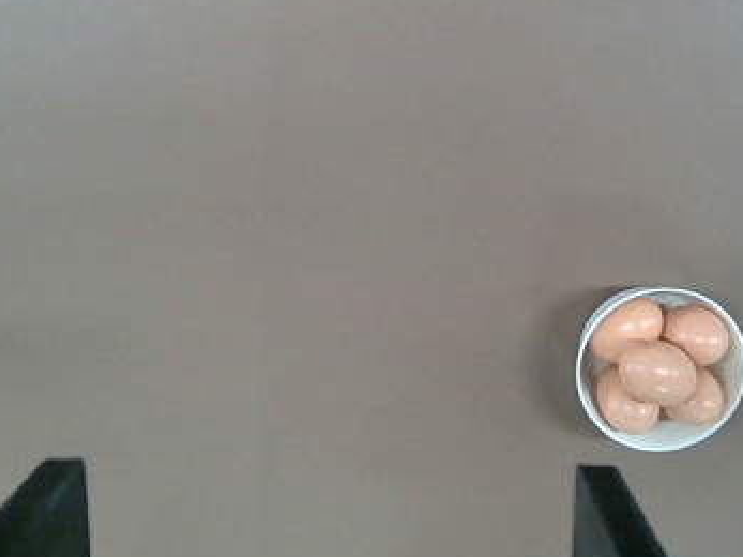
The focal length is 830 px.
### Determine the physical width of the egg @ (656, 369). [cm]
About 4.9 centimetres.

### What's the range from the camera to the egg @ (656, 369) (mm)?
About 552 millimetres.

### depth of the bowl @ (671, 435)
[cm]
About 58.6 centimetres.

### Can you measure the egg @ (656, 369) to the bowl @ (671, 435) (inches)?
About 2.7 inches.

